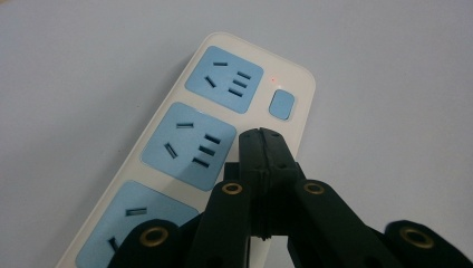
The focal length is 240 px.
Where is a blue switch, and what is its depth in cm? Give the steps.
Position in the image: (281, 105)
Edge pixels: (271, 100), (291, 108)
Span in the image = √((291 − 271)² + (108 − 100)²) = 22 px
Actual span ≈ 1.2 cm
Depth = focal length × actual span ÷ span in the image = 240 × 1.2 ÷ 22 = 13.1 cm
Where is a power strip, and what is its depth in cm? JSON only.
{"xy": [242, 91], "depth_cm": 12.8}
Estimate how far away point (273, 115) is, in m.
0.126
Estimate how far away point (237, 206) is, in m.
0.064
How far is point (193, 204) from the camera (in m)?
0.101
